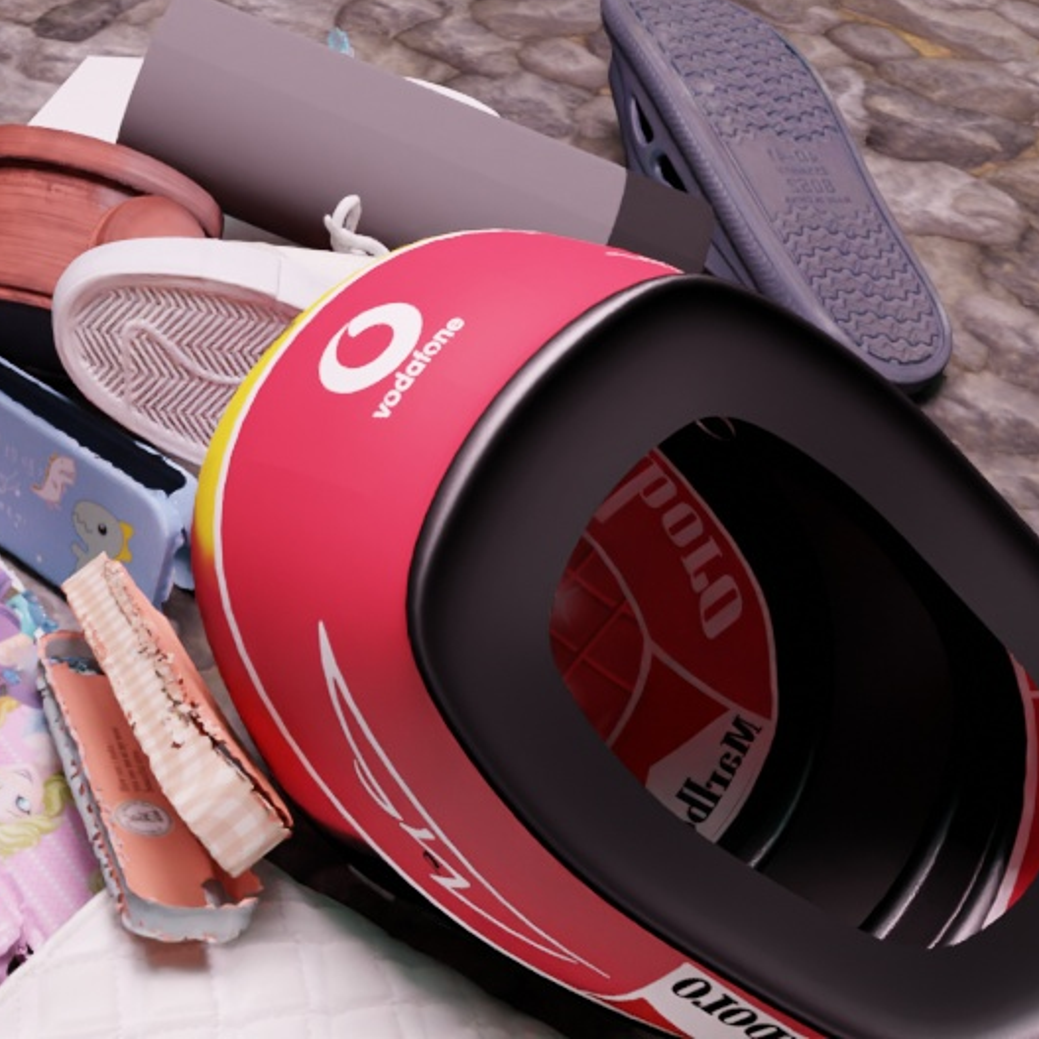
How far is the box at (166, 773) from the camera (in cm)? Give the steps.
Endpoints: (53, 631), (242, 932)
True size ~ 11.0 cm
Size in pixels = sqrt((242 - 53)**2 + (932 - 631)**2) = 355 px
Focal length ~ 1810 px
Depth = focal length * true size / size in pixels = 1810 * 11.0 / 355 = 56.1 cm
